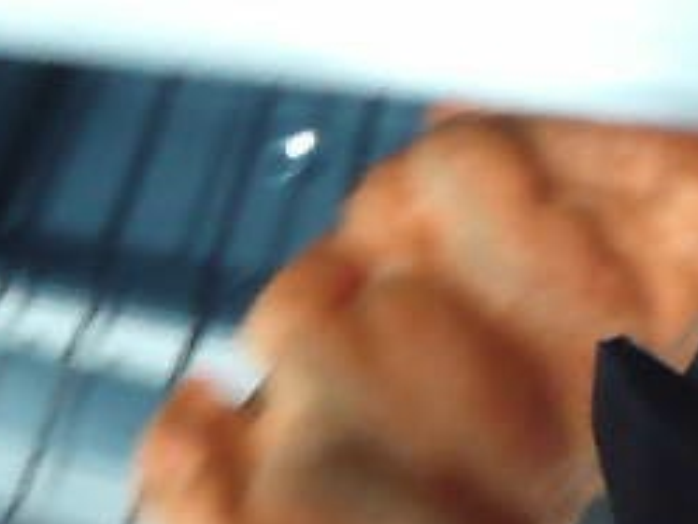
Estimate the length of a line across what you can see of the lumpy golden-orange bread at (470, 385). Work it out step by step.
Actual span ≈ 5.2 cm
Edges: (312, 247), (593, 492)
Span in the image = √((593 - 312)² + (492 - 247)²) = 373 px
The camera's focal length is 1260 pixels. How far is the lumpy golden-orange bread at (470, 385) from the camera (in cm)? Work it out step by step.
Distance from the camera = focal length × actual span / span in the image = 1260 × 5.2 / 373 = 17.6 cm
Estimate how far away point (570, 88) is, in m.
0.10
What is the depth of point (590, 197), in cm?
18.2
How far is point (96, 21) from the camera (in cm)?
12.3
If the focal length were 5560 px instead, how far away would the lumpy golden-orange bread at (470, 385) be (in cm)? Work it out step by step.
Distance from the camera = focal length × actual span / span in the image = 5560 × 5.2 / 373 = 77.5 cm
